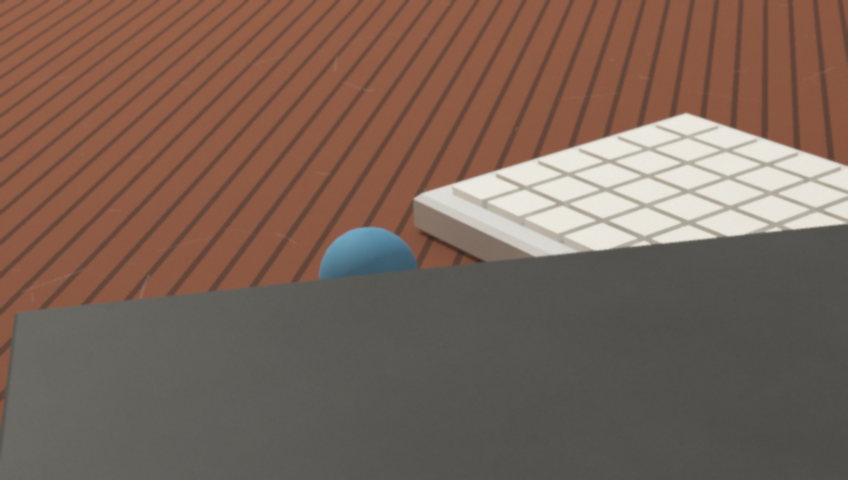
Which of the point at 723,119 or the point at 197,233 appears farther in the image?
the point at 723,119

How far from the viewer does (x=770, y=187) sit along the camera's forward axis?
0.522m

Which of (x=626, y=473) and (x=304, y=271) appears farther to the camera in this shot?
(x=304, y=271)

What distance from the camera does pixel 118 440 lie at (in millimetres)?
246

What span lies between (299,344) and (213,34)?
20.69 inches

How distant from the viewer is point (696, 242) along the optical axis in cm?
31.0

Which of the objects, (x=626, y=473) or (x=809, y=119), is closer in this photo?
(x=626, y=473)

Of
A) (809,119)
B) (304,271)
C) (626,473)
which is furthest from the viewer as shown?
(809,119)

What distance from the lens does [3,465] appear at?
9.47 inches

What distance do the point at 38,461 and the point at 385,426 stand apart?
53 mm

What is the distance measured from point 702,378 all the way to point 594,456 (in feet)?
0.101

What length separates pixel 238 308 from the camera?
0.948ft

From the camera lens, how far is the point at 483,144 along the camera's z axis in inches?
24.39

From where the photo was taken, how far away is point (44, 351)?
0.904ft

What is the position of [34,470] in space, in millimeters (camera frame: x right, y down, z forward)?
(-59, 35, 239)

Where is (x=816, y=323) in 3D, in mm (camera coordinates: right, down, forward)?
(69, 15, 276)

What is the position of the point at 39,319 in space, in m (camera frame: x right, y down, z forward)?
(-0.070, 0.014, 0.288)

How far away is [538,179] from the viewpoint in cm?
53.5

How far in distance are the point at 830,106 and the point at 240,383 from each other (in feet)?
1.444

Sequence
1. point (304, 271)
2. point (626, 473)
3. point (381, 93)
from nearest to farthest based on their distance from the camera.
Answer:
point (626, 473)
point (304, 271)
point (381, 93)

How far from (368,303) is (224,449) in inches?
2.15

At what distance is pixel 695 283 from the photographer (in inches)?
11.51

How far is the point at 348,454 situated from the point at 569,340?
51 mm
